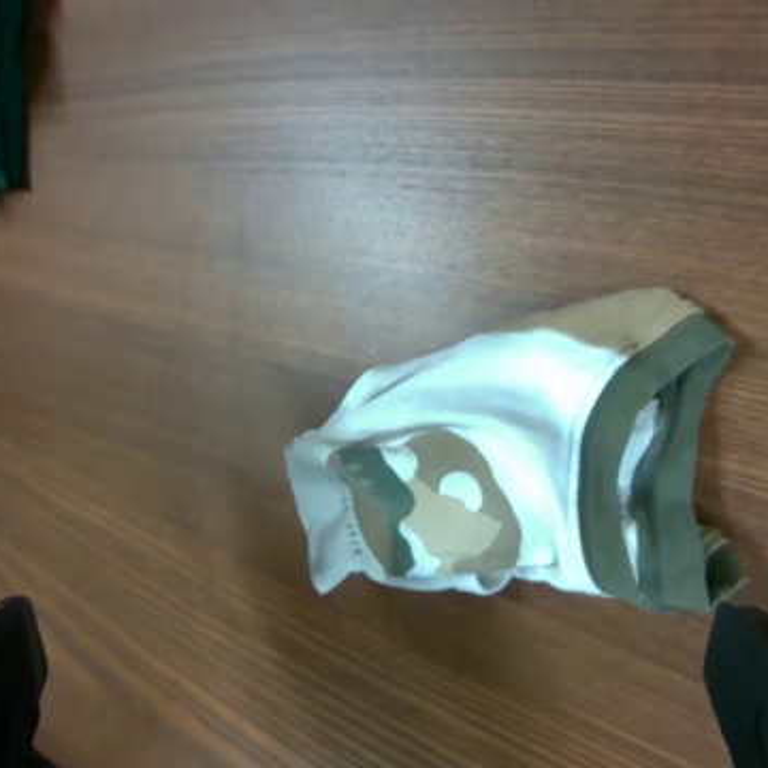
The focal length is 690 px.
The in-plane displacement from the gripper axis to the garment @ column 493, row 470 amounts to 40mm right and 74mm down.
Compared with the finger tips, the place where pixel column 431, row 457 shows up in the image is higher.
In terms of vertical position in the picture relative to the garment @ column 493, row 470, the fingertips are further down.
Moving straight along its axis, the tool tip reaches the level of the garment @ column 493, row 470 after 162mm.
